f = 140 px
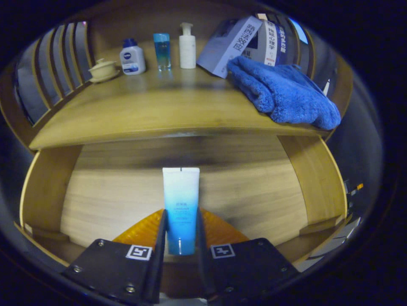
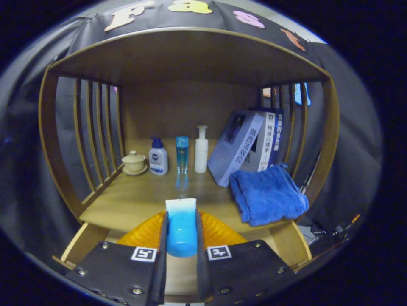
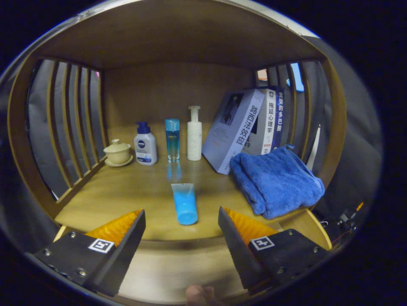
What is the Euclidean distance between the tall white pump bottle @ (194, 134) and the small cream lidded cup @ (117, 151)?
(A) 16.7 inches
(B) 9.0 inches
B
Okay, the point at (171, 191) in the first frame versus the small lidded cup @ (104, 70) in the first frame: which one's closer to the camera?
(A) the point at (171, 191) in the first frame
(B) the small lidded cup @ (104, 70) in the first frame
A
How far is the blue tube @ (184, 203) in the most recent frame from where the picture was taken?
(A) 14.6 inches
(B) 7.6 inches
B
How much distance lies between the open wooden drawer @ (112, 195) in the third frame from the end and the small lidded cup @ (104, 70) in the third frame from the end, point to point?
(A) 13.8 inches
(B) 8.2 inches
A
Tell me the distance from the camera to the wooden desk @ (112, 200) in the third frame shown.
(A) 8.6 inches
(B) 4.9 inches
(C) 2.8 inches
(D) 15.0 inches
A
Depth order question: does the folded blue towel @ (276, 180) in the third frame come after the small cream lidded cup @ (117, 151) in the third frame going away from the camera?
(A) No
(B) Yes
A
